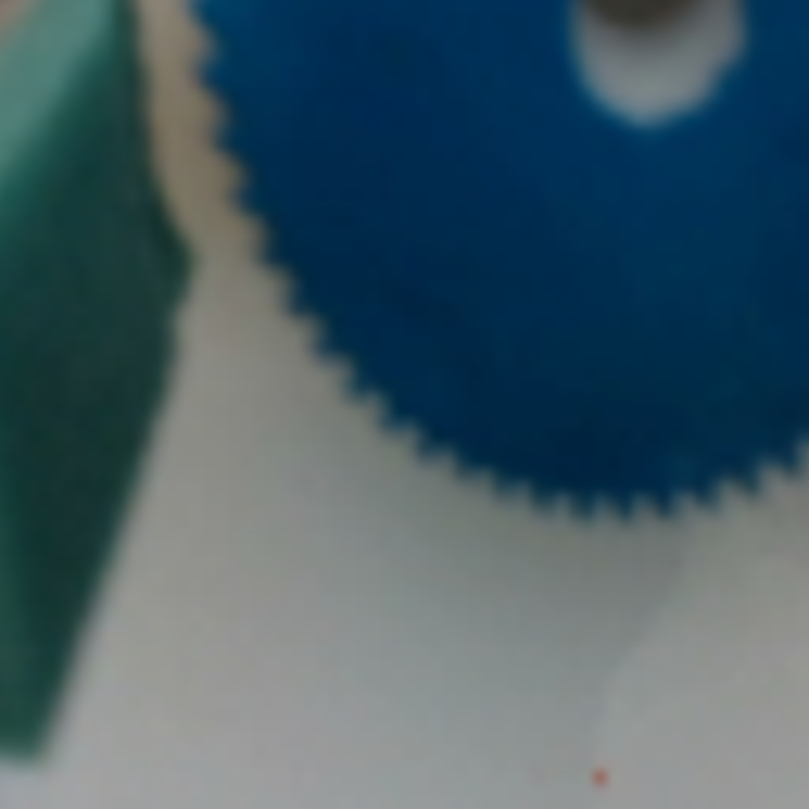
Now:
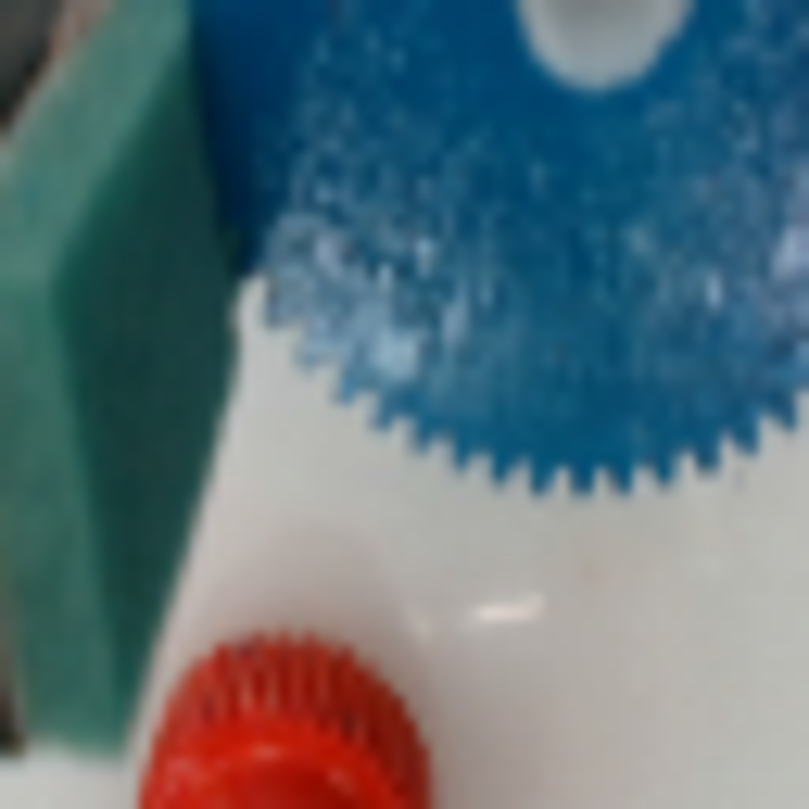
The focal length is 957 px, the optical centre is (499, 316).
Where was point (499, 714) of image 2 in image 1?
out of view
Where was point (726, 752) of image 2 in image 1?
out of view
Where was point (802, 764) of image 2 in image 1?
out of view
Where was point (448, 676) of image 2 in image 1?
out of view
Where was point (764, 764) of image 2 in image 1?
out of view
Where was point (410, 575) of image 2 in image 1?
out of view
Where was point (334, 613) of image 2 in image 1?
out of view
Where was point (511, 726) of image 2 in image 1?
out of view
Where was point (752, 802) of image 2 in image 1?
out of view
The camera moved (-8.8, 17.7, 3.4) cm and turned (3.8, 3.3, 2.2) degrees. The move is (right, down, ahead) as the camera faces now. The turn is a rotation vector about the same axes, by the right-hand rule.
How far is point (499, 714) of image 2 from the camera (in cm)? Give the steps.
In image 1: out of view, so can't triangulate
Depth ≈ 33.7 cm
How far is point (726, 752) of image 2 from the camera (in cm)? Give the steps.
In image 1: out of view, so can't triangulate
Depth ≈ 35.4 cm
